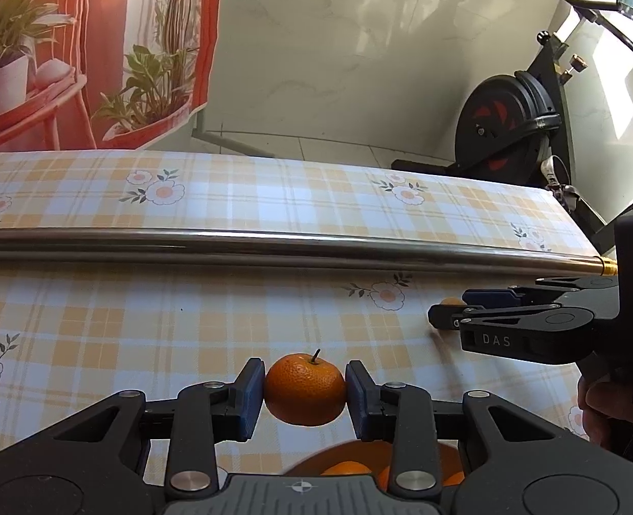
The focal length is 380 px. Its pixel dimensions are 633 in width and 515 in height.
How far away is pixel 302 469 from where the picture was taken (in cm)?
18.0

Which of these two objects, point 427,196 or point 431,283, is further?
point 427,196

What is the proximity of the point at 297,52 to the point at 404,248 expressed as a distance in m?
1.131

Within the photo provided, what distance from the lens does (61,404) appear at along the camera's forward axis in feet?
0.624

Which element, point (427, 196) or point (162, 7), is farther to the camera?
point (162, 7)

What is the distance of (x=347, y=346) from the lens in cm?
27.5

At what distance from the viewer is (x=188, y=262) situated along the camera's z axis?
283 mm

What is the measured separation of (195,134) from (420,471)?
132.5cm

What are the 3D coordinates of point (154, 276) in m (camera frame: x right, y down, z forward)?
(-0.125, 0.014, 0.277)

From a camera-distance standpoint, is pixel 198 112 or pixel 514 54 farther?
pixel 514 54

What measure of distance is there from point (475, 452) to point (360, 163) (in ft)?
4.646

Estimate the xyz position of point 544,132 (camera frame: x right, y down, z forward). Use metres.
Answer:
(0.690, -0.385, 0.964)

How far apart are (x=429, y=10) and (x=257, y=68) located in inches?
26.10

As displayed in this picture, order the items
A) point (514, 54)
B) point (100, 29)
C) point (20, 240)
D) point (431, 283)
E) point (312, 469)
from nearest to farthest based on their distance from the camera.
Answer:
1. point (312, 469)
2. point (20, 240)
3. point (431, 283)
4. point (100, 29)
5. point (514, 54)

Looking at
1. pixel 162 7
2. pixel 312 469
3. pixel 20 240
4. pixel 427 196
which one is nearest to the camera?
pixel 312 469

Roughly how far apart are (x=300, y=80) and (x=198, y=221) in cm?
112.9

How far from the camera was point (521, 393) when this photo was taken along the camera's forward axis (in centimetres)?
27.5

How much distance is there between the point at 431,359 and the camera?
283 millimetres

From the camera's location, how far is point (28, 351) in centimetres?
20.5

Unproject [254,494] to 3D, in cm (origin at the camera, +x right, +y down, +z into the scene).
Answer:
(-1.0, 4.0, 5.5)

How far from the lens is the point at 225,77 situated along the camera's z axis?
120.5 centimetres

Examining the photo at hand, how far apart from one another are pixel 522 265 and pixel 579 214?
0.705 metres

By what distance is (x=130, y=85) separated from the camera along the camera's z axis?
756mm
